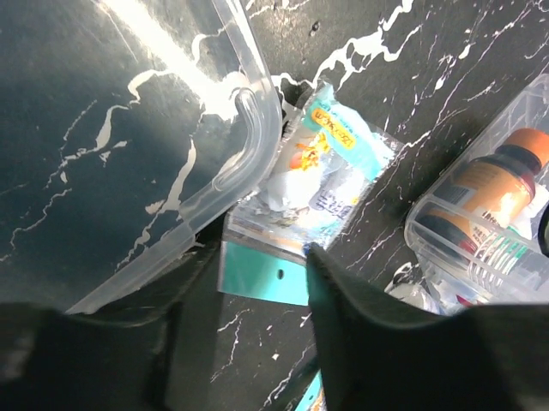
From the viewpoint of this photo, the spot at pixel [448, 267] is 22 cm away.
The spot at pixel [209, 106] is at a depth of 12 cm.
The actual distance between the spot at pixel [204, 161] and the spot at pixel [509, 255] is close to 17 cm.
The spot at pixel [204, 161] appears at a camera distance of 13 cm.
